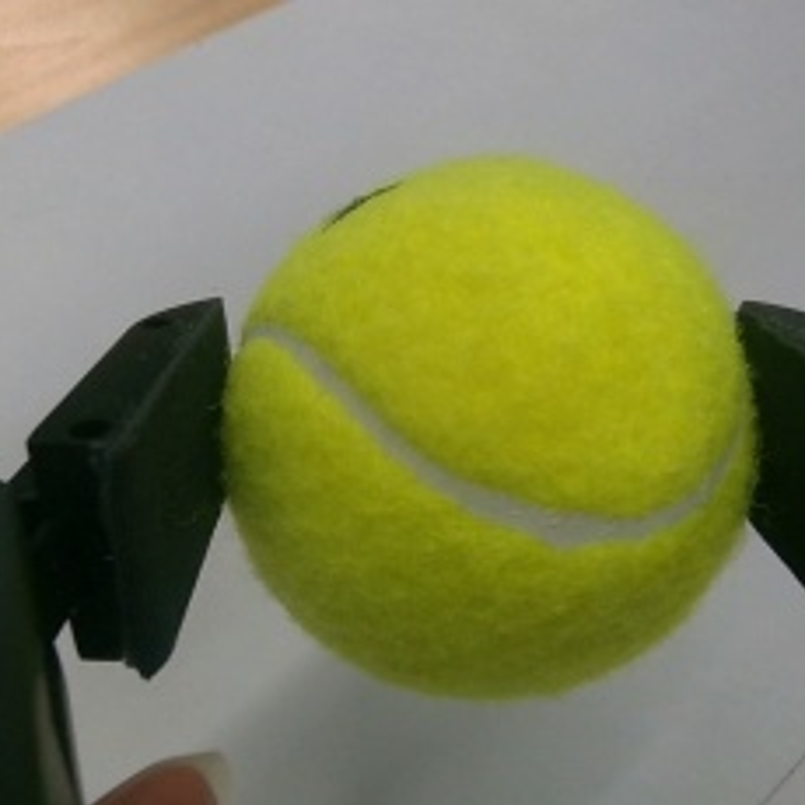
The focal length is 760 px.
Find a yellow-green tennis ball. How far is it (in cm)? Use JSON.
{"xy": [488, 425], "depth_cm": 8.3}
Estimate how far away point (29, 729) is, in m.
0.05
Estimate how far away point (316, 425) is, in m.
0.09
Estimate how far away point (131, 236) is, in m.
0.24
